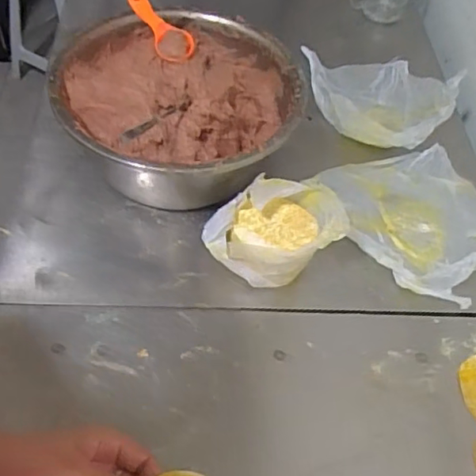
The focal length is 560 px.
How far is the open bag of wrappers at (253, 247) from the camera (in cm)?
61.5
